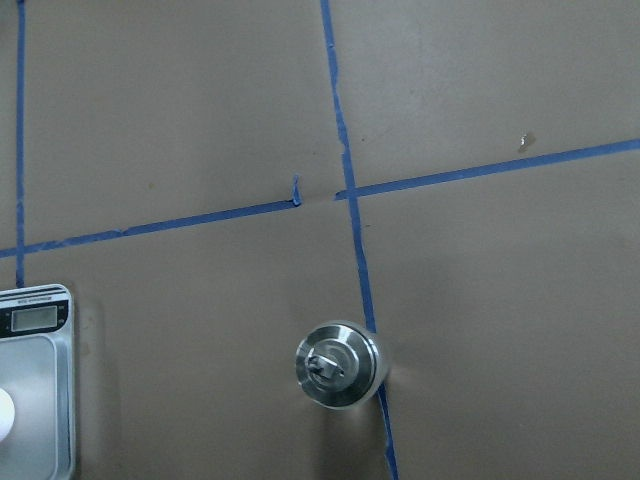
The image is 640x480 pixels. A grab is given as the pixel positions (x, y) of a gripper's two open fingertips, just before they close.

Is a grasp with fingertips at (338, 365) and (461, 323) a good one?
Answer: No

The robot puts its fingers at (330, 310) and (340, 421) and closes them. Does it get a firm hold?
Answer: Yes

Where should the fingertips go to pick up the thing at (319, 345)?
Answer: [[316, 314], [368, 416]]

